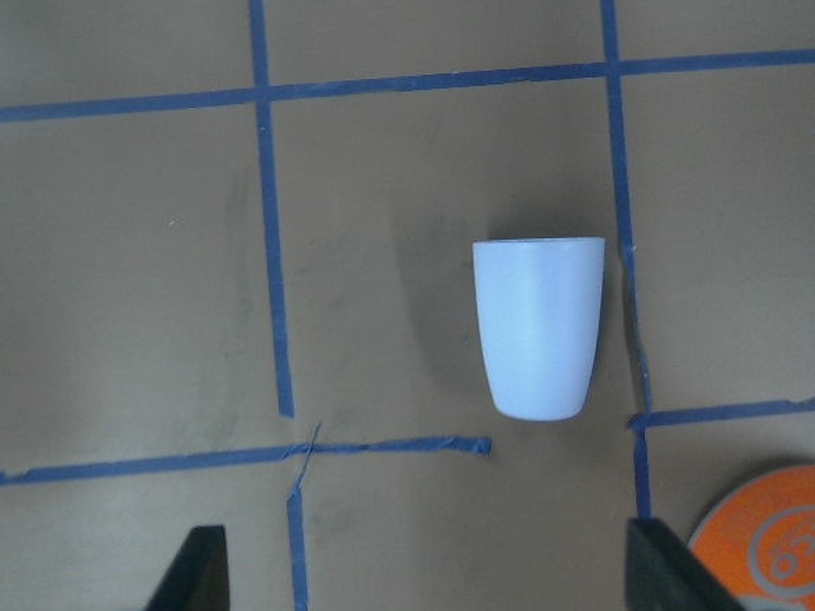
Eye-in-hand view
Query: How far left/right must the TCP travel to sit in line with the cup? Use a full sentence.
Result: To be in line with the cup, the fingertips should slide 8.0 cm right.
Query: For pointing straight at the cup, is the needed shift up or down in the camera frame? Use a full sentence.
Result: In the camera picture, the vertical way to aim at the cup is up.
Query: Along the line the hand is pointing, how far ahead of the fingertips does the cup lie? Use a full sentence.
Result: Moving straight along its axis, the tool tip reaches the level of the cup after 21.2 cm.
